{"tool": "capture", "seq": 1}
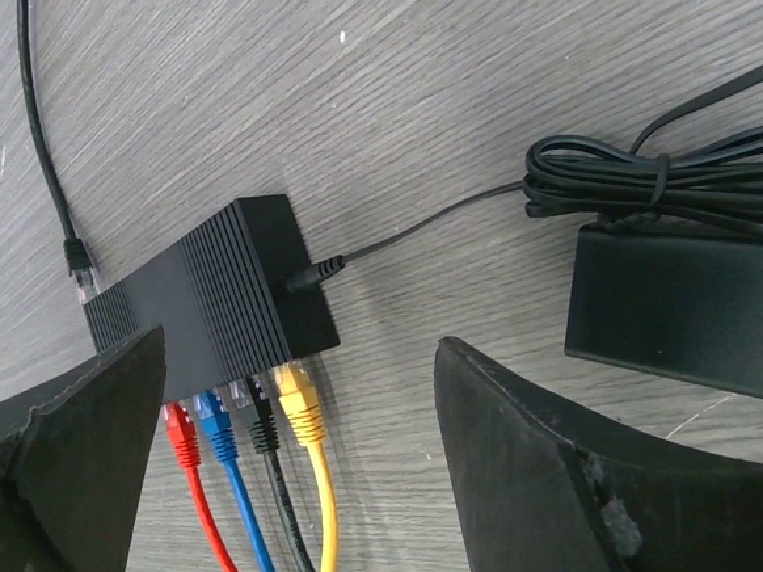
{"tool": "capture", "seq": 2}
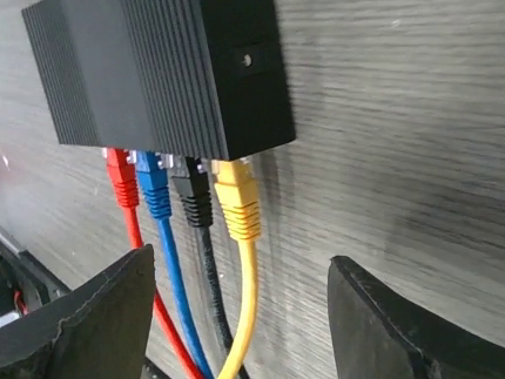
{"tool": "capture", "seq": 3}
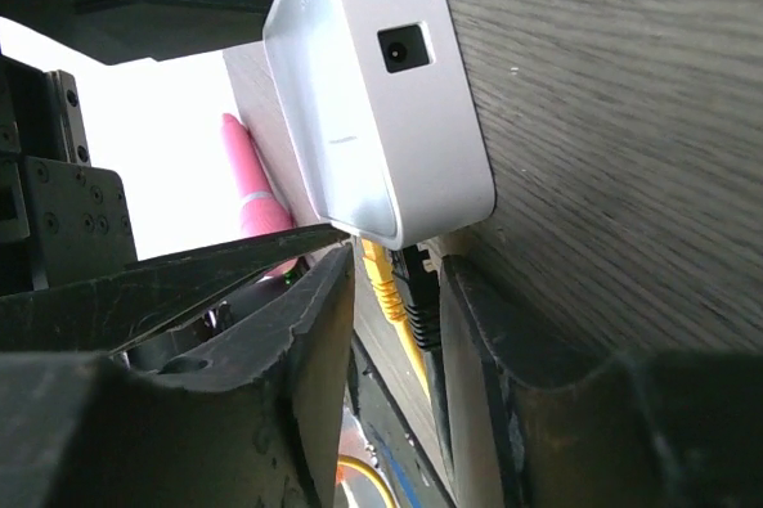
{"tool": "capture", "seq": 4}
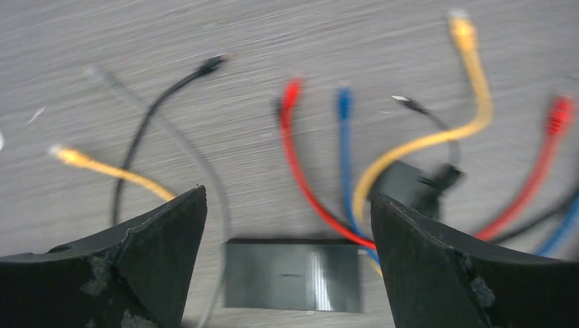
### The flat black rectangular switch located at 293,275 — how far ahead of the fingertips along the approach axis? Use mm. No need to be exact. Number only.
19

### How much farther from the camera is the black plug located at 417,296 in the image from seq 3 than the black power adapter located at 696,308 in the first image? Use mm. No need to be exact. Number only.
30

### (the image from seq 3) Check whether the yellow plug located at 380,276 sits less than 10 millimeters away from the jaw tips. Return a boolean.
false

